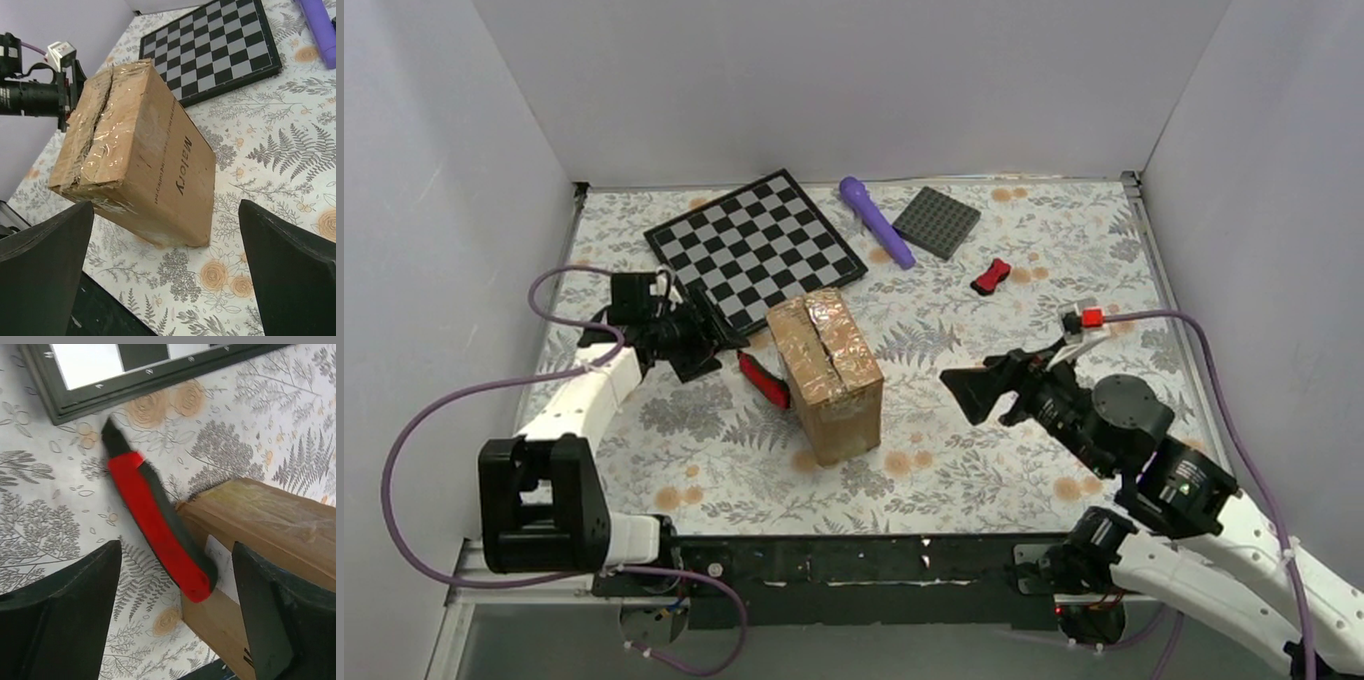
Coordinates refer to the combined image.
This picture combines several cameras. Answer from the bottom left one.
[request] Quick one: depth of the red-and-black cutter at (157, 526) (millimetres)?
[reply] Depth: 201 mm.
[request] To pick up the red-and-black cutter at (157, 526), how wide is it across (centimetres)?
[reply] About 2.9 cm, judging by the image.
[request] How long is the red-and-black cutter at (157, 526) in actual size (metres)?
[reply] Estimated 0.150 m.
